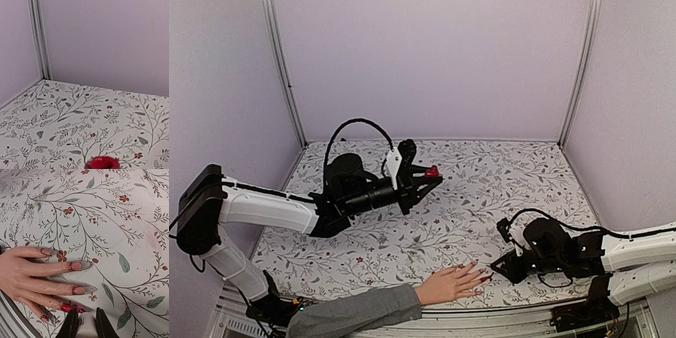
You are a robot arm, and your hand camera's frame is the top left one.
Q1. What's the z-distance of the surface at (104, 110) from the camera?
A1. 62.4 centimetres.

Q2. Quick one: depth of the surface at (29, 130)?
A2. Close to 57.0 centimetres.

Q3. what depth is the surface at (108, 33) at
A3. Its depth is about 71.5 centimetres.

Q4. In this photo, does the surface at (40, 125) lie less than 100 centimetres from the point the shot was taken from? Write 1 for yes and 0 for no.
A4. 1

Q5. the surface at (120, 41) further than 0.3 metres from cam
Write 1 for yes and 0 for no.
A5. 1

